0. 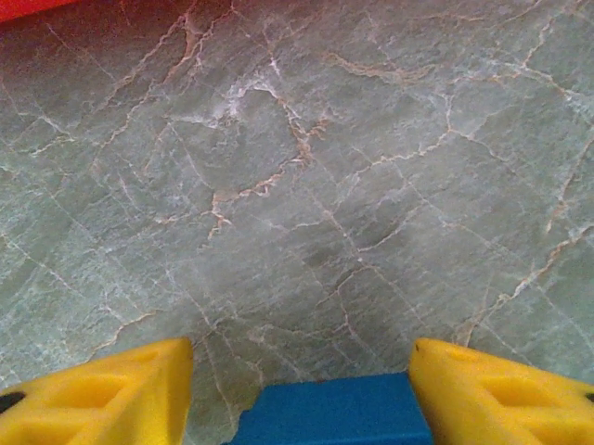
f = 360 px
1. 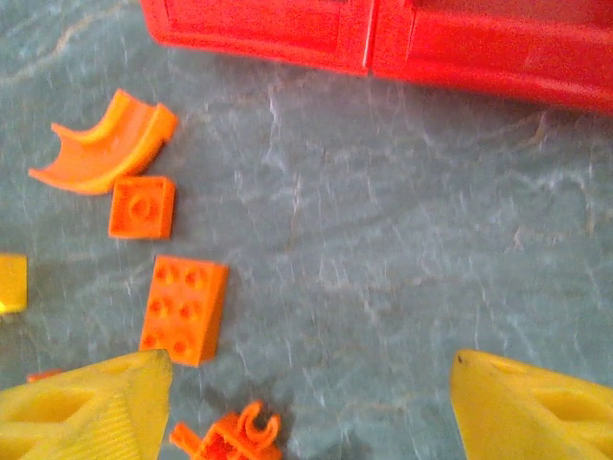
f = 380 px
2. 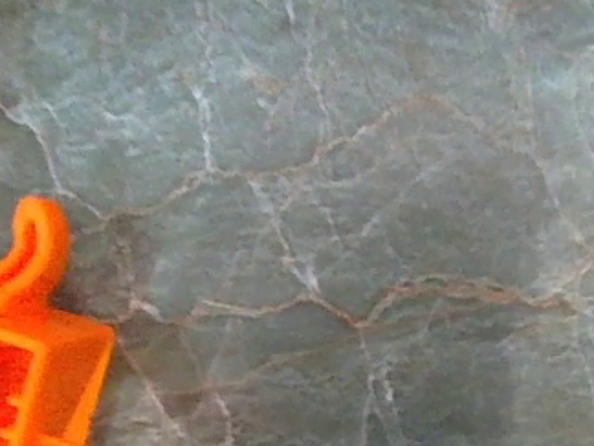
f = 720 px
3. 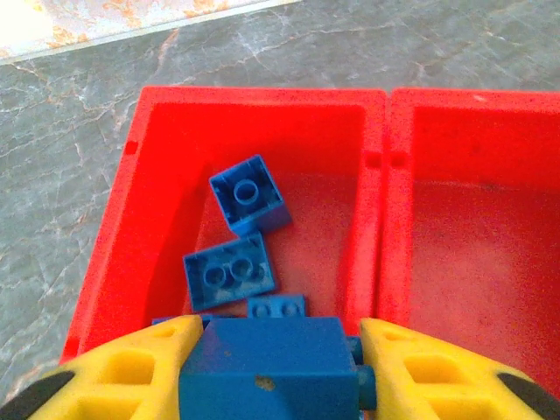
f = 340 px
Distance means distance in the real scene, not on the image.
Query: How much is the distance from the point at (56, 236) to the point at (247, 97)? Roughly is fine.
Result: 19 cm
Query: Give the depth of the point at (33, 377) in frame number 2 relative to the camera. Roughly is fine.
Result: 9 cm
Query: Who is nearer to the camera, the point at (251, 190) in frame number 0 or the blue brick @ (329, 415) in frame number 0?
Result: the blue brick @ (329, 415) in frame number 0
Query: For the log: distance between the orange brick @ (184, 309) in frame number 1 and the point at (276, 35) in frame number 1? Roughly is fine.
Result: 14 cm
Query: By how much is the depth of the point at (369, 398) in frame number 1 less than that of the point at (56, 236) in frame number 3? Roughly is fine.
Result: 7 cm
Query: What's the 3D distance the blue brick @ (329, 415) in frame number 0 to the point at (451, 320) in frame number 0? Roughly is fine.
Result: 4 cm
